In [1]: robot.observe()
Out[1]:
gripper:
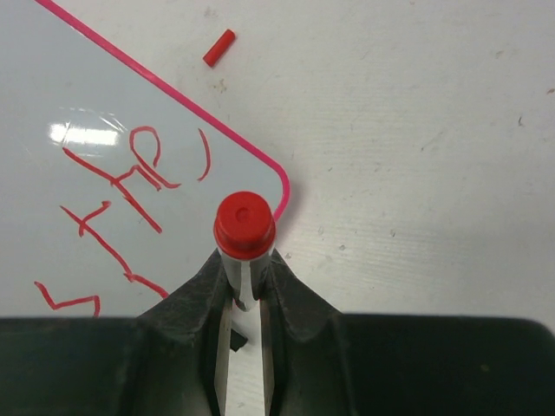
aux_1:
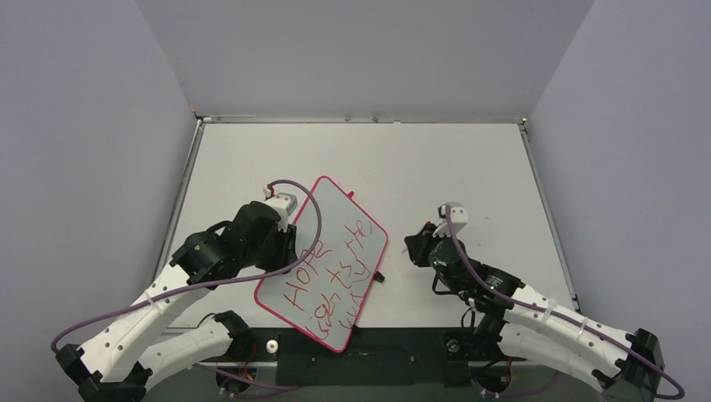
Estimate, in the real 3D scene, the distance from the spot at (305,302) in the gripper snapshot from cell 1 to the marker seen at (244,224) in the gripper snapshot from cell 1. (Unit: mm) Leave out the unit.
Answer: 23
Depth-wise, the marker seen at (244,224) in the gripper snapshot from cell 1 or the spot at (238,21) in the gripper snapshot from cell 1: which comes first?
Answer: marker seen at (244,224) in the gripper snapshot from cell 1
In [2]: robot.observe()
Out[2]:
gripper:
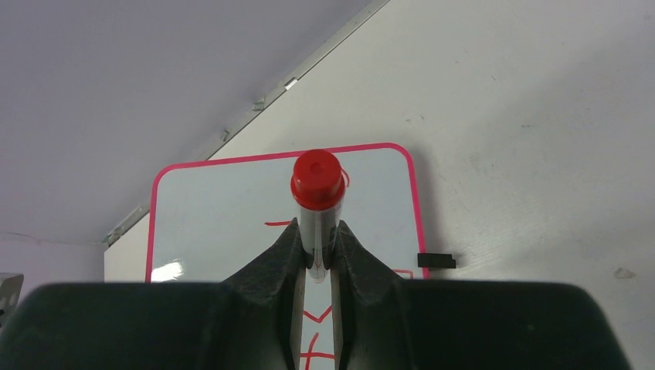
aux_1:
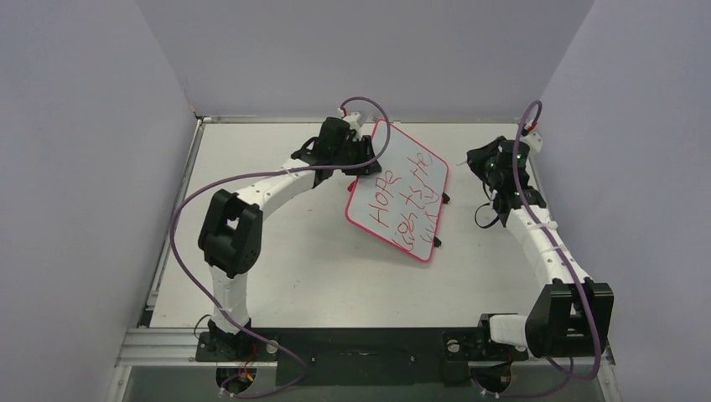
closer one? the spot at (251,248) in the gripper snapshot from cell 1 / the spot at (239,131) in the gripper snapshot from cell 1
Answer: spot at (251,248) in the gripper snapshot from cell 1
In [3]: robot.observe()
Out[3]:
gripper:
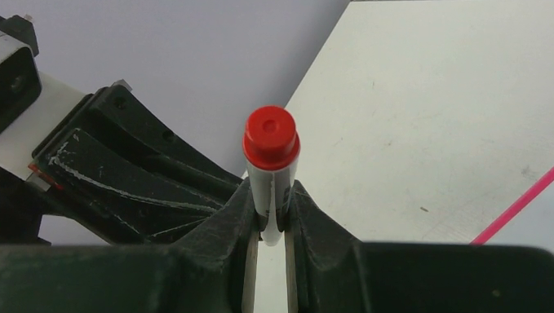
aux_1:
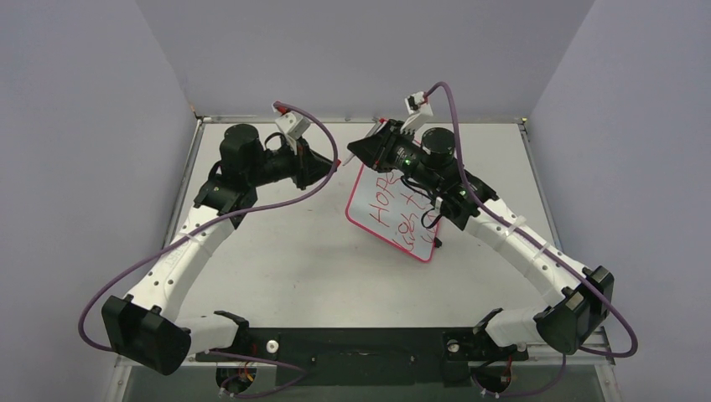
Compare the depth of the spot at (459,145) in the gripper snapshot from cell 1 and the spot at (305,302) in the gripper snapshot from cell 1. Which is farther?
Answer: spot at (459,145) in the gripper snapshot from cell 1
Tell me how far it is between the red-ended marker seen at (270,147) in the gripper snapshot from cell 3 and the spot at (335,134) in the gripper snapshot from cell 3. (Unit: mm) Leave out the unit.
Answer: 581
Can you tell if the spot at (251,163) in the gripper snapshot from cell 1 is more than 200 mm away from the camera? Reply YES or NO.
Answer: YES
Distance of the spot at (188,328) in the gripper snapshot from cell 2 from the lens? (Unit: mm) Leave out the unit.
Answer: 31
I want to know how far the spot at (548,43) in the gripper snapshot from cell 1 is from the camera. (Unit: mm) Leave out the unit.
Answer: 280
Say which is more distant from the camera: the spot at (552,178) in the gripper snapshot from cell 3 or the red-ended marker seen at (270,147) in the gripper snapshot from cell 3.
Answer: spot at (552,178) in the gripper snapshot from cell 3
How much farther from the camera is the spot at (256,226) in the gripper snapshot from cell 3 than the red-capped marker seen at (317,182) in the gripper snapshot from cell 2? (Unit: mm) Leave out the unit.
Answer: 45
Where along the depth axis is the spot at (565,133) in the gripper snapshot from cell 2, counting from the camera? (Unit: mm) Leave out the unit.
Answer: 287
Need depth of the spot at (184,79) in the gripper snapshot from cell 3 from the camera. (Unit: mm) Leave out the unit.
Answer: 689
